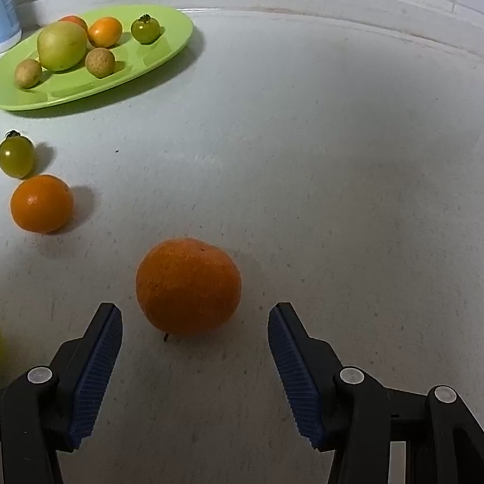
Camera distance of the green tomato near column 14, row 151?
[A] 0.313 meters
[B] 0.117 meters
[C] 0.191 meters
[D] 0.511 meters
[C] 0.191 meters
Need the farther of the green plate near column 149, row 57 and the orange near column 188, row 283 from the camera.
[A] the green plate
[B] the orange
[A] the green plate
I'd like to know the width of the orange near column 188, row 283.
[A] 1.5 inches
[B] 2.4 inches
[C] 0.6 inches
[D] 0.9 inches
[A] 1.5 inches
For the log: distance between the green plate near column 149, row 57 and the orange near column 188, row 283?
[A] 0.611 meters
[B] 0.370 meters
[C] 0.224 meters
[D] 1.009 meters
[C] 0.224 meters
